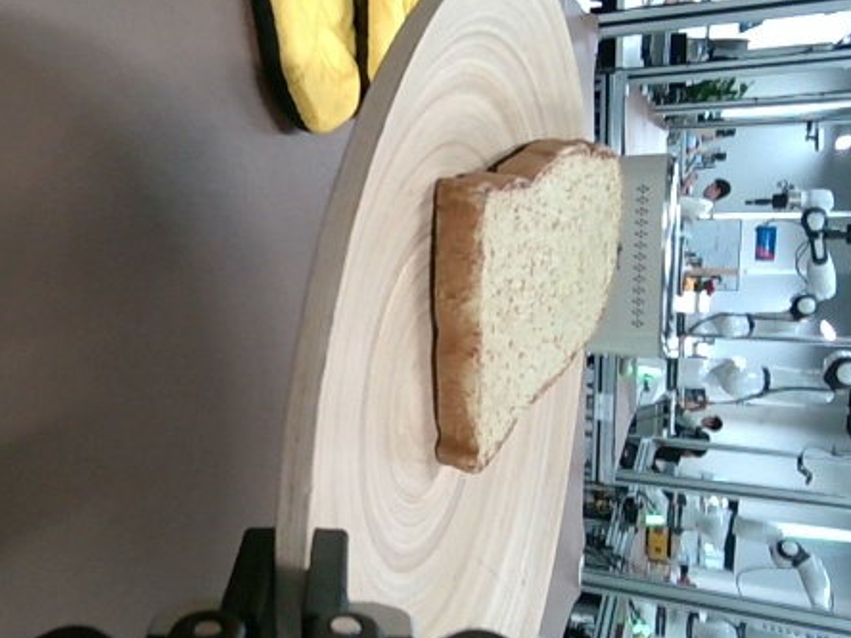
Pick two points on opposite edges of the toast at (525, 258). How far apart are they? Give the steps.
Actual size ≈ 10.2 cm
Endpoints: (521, 416), (529, 142)
Size in pixels = √((529 - 521)² + (416 - 142)²) = 274 px
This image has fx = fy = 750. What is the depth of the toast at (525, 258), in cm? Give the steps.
Distance = focal length · actual size / size in pixels = 750 · 10.2 / 274 = 27.9 cm
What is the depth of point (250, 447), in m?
0.386
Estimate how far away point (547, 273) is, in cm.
27.5
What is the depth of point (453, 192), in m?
0.231
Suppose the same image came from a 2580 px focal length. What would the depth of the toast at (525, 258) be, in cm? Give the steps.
Distance = focal length · actual size / size in pixels = 2580 · 10.2 / 274 = 96.0 cm
